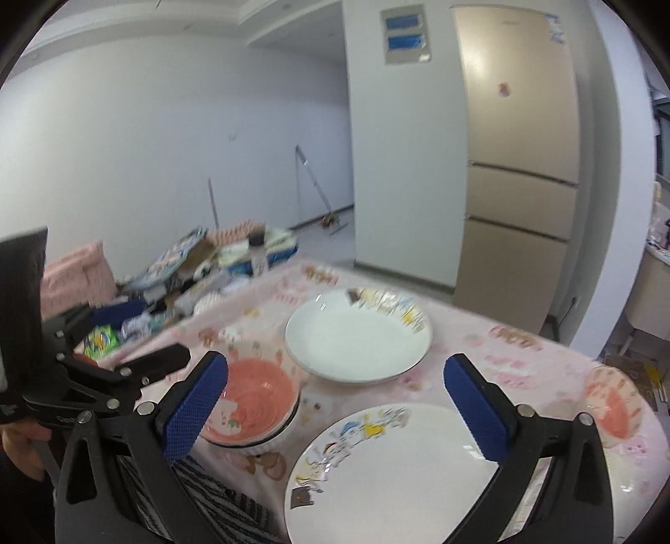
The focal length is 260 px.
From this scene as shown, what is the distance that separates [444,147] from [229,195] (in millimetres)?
2030

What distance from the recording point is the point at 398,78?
1.294 meters

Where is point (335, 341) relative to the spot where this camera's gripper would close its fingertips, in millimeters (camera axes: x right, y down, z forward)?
(0, 56, 248)

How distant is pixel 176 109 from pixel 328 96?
2084 mm

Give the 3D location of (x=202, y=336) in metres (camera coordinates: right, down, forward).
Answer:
(-0.222, 0.095, 0.385)

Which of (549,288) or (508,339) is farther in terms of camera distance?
(549,288)

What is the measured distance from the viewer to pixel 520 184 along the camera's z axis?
802mm

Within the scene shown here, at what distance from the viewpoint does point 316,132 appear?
2.952 meters

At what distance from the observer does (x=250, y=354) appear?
0.858ft

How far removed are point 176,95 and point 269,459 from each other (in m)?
2.653

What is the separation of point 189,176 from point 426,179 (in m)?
2.021

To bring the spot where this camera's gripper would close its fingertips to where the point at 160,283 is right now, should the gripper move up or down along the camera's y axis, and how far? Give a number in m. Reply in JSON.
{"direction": "up", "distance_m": 0.028}

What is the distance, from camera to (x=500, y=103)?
0.695 meters

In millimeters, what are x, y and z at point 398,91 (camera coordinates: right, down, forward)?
(432, -1252, 1343)

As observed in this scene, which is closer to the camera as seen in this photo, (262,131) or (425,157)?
(425,157)

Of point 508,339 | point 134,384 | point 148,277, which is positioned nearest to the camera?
point 134,384

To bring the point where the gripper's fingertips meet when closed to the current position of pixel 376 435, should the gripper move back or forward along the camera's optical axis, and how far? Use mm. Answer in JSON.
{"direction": "forward", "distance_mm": 96}

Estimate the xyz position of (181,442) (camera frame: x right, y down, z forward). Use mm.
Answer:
(-51, 54, 61)

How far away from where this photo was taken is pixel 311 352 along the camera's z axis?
35.8 centimetres

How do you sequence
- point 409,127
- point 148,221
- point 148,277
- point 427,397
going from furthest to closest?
1. point 148,221
2. point 409,127
3. point 148,277
4. point 427,397

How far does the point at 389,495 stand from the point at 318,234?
3.000 metres

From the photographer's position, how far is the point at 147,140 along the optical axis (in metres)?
1.529

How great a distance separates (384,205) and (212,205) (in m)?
1.519

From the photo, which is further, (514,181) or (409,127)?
(409,127)

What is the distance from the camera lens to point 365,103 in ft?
4.989

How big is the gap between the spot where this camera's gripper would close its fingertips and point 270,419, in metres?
0.151

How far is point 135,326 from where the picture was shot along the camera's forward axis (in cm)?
35.9
